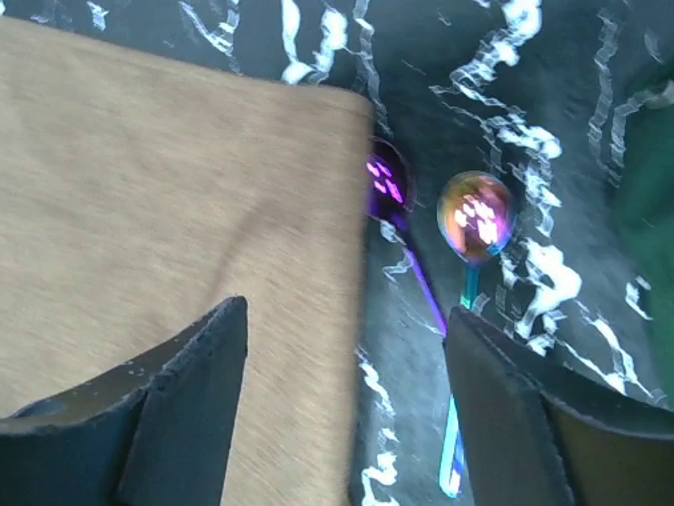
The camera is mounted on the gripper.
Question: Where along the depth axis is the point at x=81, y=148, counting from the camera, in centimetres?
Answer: 35.9 centimetres

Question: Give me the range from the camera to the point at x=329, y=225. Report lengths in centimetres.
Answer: 32.9 centimetres

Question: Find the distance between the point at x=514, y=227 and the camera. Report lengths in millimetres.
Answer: 302 millimetres

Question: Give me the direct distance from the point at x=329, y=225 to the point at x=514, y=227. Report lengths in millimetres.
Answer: 112 millimetres

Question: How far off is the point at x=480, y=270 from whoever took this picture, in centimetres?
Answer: 31.4 centimetres

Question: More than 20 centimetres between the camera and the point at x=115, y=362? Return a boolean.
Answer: True

